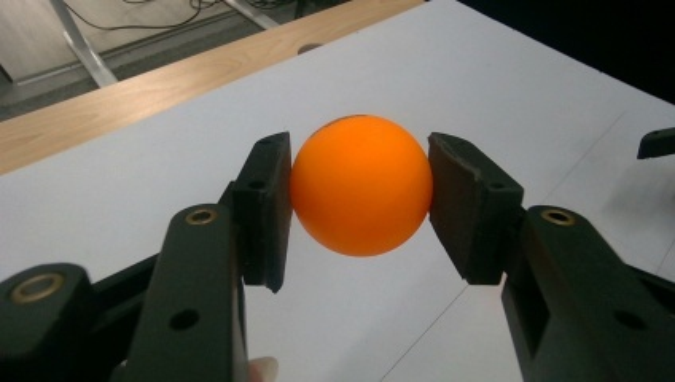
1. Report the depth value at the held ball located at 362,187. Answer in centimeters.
roughly 9.5 centimeters
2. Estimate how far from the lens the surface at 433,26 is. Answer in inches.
roughly 19.4 inches
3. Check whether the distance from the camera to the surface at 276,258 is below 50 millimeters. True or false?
false
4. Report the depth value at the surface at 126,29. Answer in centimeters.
roughly 170.9 centimeters
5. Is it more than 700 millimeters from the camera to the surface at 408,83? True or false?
false
